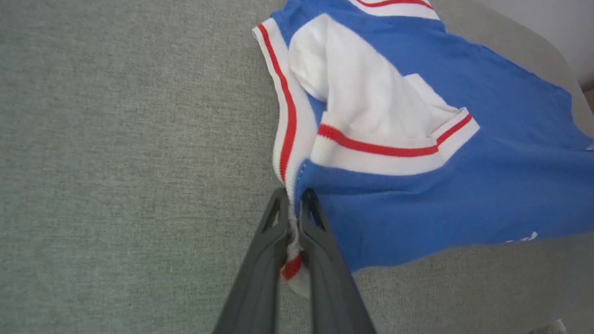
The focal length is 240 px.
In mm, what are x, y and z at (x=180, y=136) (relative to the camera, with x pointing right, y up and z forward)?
(-72, 19, 152)

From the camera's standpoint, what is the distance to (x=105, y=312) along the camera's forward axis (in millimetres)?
128

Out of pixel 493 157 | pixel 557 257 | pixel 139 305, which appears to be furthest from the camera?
pixel 557 257

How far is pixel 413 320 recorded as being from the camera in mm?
185

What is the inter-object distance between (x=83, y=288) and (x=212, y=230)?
0.069 m

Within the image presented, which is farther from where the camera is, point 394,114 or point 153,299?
point 394,114

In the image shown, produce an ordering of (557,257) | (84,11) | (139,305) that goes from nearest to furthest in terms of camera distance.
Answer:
1. (139,305)
2. (84,11)
3. (557,257)

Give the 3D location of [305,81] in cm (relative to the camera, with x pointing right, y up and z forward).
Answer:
(0.5, 5.4, 15.3)

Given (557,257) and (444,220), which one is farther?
(557,257)

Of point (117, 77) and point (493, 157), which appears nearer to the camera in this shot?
point (117, 77)

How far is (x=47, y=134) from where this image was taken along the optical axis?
0.435 ft

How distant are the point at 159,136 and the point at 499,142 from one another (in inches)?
11.29

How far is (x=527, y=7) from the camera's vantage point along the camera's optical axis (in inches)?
20.95

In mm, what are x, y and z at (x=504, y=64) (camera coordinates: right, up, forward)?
(255, 126, 283)

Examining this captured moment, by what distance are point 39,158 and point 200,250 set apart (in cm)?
10.0

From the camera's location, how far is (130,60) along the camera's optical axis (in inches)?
6.06

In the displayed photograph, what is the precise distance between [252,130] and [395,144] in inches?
3.82

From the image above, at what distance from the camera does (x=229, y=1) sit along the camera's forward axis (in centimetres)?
19.1

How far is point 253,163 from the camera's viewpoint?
162 millimetres

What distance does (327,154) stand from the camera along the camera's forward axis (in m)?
0.129

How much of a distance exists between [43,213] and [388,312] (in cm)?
22.2

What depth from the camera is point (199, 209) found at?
0.486 ft
